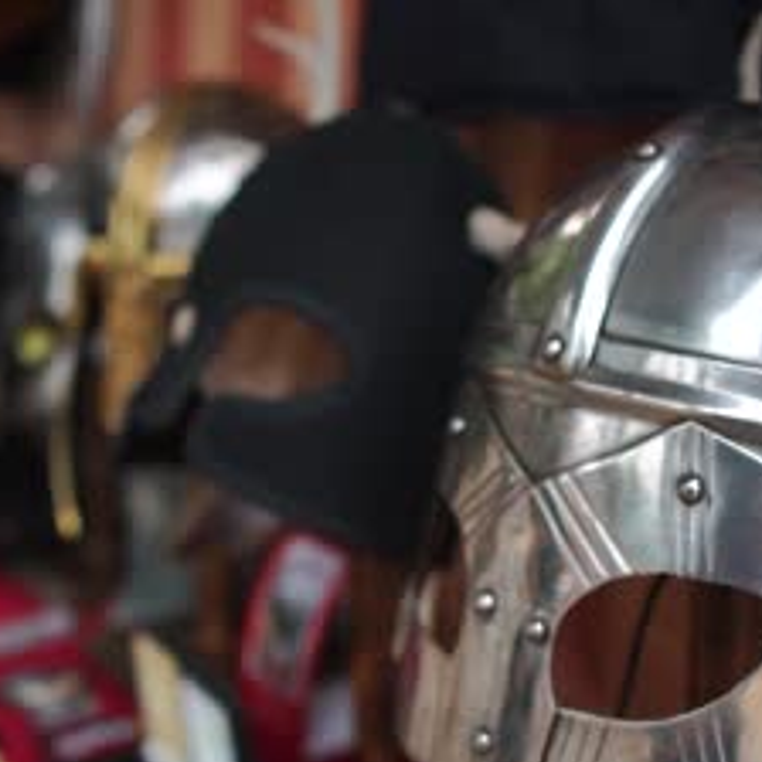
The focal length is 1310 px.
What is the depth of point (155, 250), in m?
1.271
